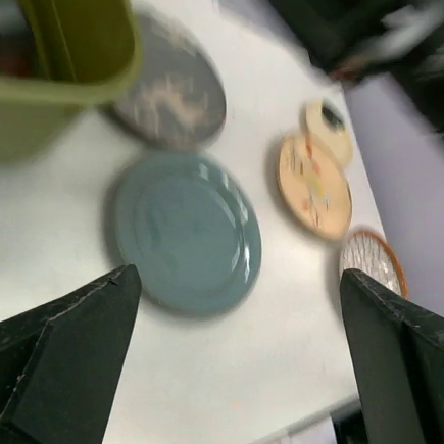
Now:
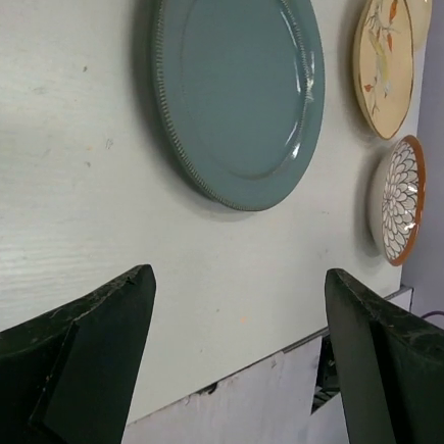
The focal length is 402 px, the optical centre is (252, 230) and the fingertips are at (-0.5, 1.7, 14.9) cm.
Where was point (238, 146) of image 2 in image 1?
[193, 274]
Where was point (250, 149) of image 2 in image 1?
[204, 273]
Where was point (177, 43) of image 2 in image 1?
[129, 226]
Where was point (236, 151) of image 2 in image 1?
[193, 277]
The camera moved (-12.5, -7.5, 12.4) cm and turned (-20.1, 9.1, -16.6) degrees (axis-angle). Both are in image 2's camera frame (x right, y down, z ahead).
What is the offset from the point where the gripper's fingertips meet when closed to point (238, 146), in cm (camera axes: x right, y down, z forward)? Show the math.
Same point in image 1: (193, 274)
Lens distortion: small
With the camera's turn undone = (193, 274) rotated by (20.1, -9.1, 16.6) degrees = (133, 101)
Parallax in x = 133 - 238 = -105 px
Pixels from centre = 133 - 252 = -119 px
Depth = (focal length * move right - pixels from centre * move ahead) / parallax = (402 * (-12.5) - (-119) * 12.4) / (-105) = (-5025 - (-1475.6)) / (-105) = -3549.4 / (-105) = 33.8 cm
Right of the camera = (x - centre x) * depth / focal length = (238 - 252) * 33.8 / 402 = -1.2 cm
Down from the camera = (y - centre y) * depth / focal length = (146 - 230) * 33.8 / 402 = -7.1 cm
From the fingertips = (right, down, depth) - fingertips = (-1.2, -7.1, 33.8) - (-0.5, 1.7, 14.9) = (-0.7, -8.8, 18.9) cm
Between the fingers? no
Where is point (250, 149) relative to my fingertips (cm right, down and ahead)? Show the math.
Same point in image 1: (204, 273)
Lens distortion: small
With the camera's turn undone = (204, 273) rotated by (20.1, -9.1, 16.6) degrees = (145, 104)
Parallax in x = 145 - 250 = -105 px
Pixels from centre = 145 - 252 = -107 px
Depth = (focal length * move right - pixels from centre * move ahead) / parallax = (402 * (-12.5) - (-107) * 12.4) / (-105) = (-5025 - (-1326.8)) / (-105) = -3698.2 / (-105) = 35.2 cm
Right of the camera = (x - centre x) * depth / focal length = (250 - 252) * 35.2 / 402 = -0.2 cm
Down from the camera = (y - centre y) * depth / focal length = (149 - 230) * 35.2 / 402 = -7.1 cm
From the fingertips = (right, down, depth) - fingertips = (-0.2, -7.1, 35.2) - (-0.5, 1.7, 14.9) = (0.3, -8.8, 20.3) cm
Between the fingers? no
